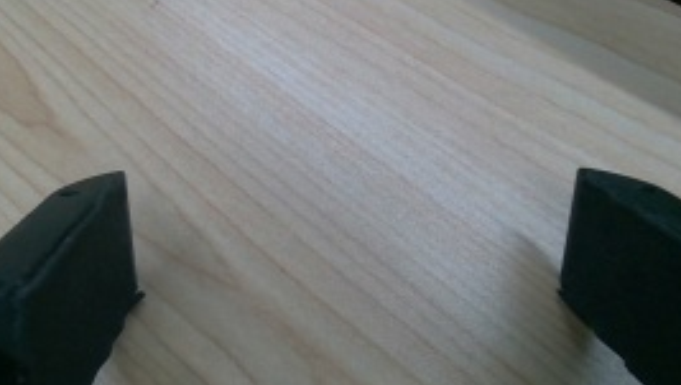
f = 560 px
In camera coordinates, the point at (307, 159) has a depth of 11 centimetres.
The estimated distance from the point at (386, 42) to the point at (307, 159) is 4 centimetres.
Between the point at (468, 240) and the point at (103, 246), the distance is 7 centimetres.
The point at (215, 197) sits 11 centimetres from the camera.
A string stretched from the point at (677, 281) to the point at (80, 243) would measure 7 centimetres.
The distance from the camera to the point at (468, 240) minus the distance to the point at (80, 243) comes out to 4 centimetres.
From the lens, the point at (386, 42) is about 13 centimetres away.
